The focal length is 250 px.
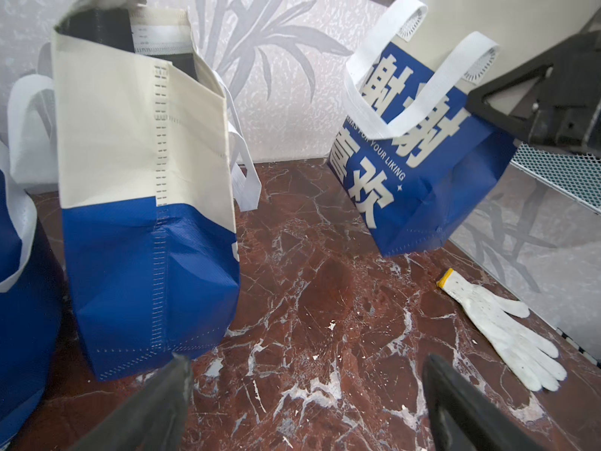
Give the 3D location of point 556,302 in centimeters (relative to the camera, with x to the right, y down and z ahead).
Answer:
(55.4, 15.5, 53.1)

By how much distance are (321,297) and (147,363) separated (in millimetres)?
227

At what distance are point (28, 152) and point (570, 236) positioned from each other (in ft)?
2.573

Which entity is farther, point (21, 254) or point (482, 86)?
point (482, 86)

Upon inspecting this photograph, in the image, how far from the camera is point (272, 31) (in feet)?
1.626

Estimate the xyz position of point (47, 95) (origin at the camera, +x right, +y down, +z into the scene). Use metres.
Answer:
(-0.139, -0.067, 0.143)

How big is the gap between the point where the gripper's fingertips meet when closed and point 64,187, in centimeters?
14.2

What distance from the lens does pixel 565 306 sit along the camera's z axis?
522mm

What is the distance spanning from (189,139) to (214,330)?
17.6cm

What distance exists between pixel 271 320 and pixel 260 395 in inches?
3.29

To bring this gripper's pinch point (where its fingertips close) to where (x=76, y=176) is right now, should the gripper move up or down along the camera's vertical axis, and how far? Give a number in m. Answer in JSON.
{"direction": "up", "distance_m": 0.073}

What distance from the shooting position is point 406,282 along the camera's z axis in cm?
45.9

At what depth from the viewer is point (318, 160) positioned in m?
0.710

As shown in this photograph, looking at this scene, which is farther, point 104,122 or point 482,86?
point 482,86

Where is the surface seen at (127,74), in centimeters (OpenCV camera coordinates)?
(-8.7, -7.1, 12.9)

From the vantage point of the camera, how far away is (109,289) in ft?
0.598

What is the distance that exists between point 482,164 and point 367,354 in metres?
0.256

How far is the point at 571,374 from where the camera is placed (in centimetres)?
40.7

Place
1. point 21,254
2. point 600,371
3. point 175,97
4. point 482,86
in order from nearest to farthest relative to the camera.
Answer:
1. point 175,97
2. point 21,254
3. point 482,86
4. point 600,371

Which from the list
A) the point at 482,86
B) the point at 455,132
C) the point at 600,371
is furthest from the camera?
the point at 600,371

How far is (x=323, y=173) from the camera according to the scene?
0.664 metres

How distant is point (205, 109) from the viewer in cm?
14.1

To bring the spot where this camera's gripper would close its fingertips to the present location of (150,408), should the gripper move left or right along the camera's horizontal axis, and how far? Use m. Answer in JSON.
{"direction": "left", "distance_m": 0.045}

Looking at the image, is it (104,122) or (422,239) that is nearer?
(104,122)

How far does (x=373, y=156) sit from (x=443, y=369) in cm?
25.4

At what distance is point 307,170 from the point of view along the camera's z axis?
649 millimetres

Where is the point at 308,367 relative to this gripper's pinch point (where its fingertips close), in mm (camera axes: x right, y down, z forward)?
(7, 111, 212)
